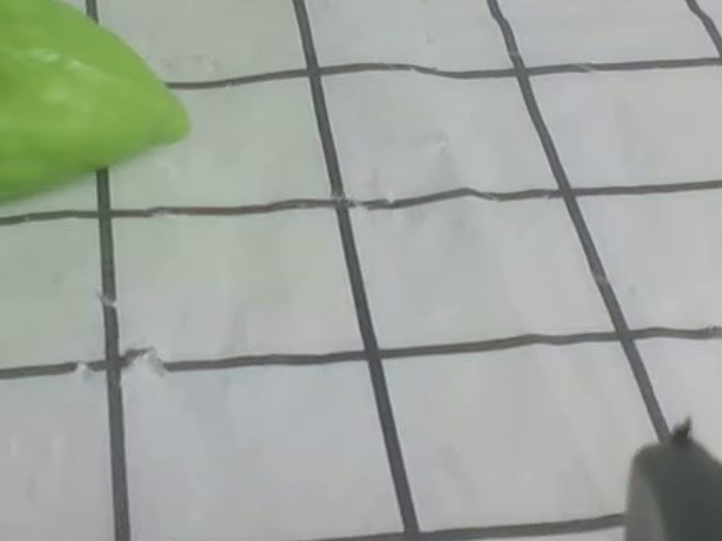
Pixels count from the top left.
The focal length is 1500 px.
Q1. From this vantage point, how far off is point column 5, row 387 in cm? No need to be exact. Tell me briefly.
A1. It's roughly 27 cm from the lens.

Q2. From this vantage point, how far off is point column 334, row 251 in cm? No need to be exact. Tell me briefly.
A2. It's roughly 30 cm from the lens.

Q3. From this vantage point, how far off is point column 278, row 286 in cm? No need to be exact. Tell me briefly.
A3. It's roughly 29 cm from the lens.

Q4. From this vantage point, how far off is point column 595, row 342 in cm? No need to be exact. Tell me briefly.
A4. It's roughly 29 cm from the lens.

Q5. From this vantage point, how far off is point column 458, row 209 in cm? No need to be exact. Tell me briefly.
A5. It's roughly 31 cm from the lens.

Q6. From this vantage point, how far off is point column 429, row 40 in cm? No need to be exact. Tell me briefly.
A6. It's roughly 35 cm from the lens.

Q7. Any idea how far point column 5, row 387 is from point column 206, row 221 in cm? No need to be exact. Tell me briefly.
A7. Around 6 cm.

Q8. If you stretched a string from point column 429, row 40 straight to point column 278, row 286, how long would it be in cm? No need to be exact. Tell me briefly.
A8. Somewhere around 9 cm.

